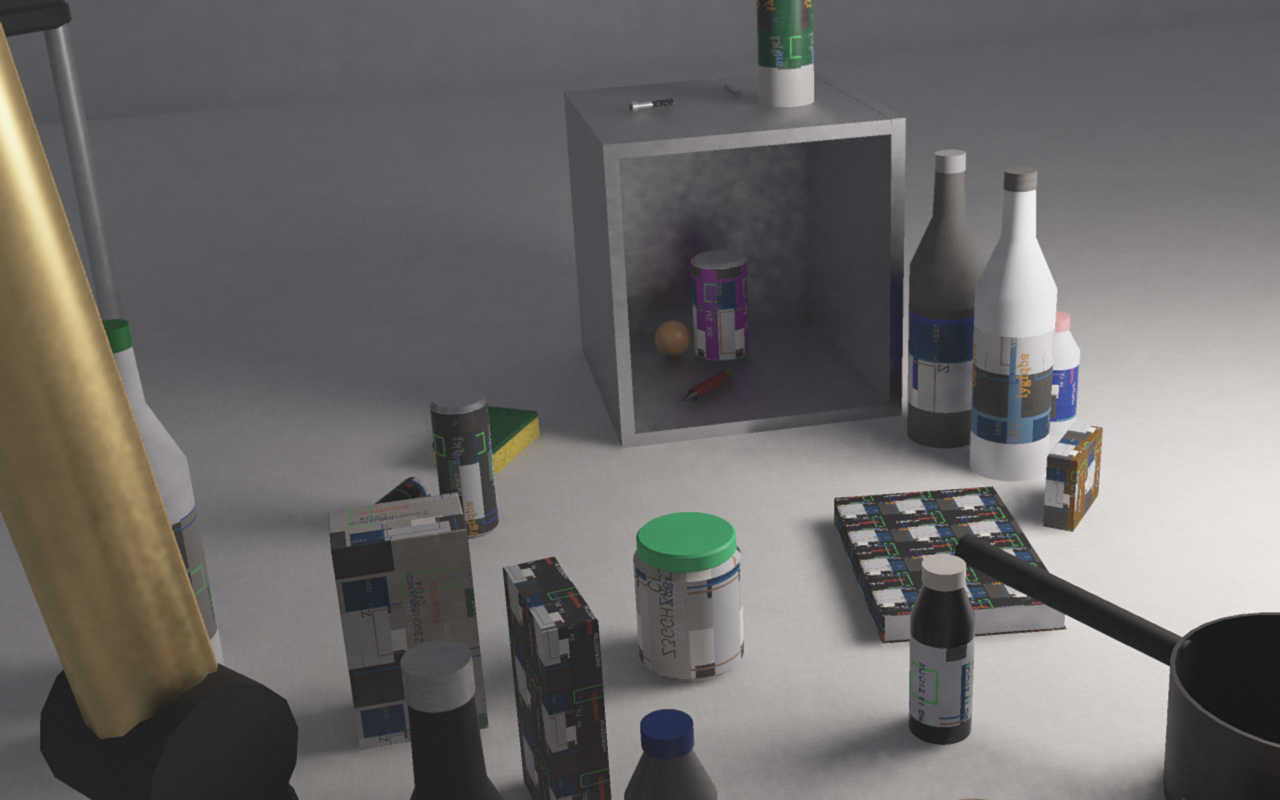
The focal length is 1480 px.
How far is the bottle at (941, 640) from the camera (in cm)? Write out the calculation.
Real size ~ 14.0 cm
Endpoints: (939, 744), (944, 554)
Apparent size = sqrt((944 - 939)**2 + (744 - 554)**2) = 190 px
Depth = focal length * real size / apparent size = 1480 * 14.0 / 190 = 109.1 cm
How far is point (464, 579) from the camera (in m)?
1.057
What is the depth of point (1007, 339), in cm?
139.9
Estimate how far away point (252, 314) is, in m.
2.087
